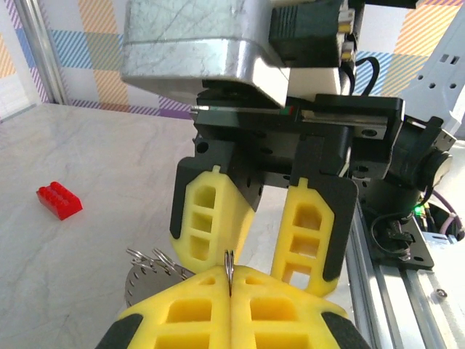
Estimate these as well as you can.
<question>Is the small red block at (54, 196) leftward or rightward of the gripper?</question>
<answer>left</answer>
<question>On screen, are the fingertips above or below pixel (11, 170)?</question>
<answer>below</answer>
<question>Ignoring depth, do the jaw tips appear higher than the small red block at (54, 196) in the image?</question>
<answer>no</answer>
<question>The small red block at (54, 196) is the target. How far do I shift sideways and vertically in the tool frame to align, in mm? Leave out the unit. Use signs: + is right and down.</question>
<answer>-241, 126</answer>
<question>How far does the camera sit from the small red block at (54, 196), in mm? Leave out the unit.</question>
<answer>392</answer>
